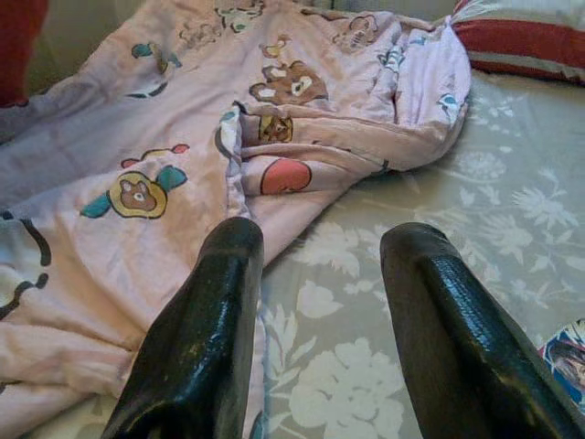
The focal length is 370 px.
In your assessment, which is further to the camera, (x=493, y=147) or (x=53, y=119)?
(x=493, y=147)

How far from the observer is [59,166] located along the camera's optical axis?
0.486m

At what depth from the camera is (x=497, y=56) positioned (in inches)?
34.63

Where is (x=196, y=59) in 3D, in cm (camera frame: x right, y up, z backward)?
(-20.9, 35.2, -80.7)

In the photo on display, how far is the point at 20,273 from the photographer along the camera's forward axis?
0.371 m

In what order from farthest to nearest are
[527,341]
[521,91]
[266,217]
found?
[521,91] > [266,217] > [527,341]

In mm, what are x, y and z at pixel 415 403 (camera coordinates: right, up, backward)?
(29, -42, -84)

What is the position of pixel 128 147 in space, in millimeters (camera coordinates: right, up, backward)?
(-243, 108, -548)

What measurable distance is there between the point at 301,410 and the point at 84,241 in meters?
0.280

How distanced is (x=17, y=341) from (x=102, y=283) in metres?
0.080

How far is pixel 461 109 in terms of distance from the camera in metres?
0.687

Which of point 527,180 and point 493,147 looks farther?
point 493,147

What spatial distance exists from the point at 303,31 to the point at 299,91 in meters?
0.332

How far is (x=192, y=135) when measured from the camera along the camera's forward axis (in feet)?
1.939

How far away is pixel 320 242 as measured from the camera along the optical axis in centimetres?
48.2

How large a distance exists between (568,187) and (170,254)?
24.73 inches

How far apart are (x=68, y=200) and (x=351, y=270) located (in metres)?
0.351

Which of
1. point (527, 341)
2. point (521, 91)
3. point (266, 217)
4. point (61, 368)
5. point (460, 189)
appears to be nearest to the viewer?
point (527, 341)

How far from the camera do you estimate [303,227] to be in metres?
0.481

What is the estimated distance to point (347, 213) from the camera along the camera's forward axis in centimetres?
52.3

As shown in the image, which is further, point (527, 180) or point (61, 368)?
point (527, 180)

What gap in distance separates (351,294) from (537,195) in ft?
1.239

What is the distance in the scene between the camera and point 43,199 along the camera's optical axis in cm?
44.4
